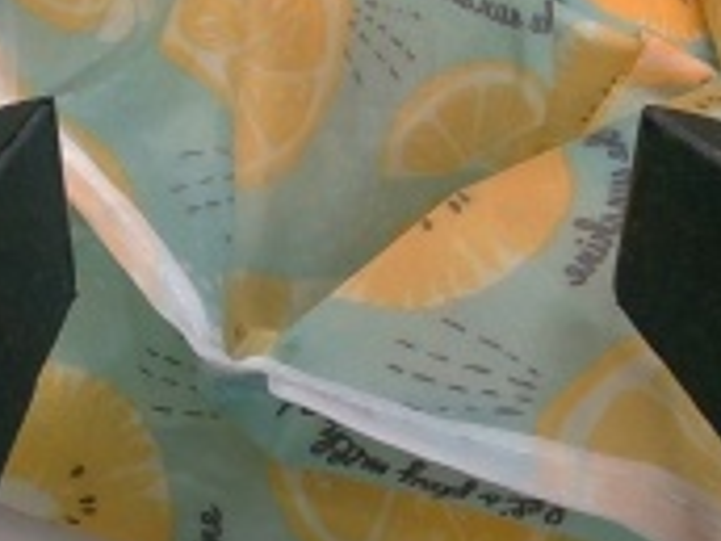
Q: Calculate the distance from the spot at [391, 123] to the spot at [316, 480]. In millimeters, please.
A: They're about 56 millimetres apart.
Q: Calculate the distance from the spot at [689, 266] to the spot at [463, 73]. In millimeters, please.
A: They're about 64 millimetres apart.
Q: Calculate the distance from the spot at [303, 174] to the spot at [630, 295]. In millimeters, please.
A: They're about 58 millimetres apart.
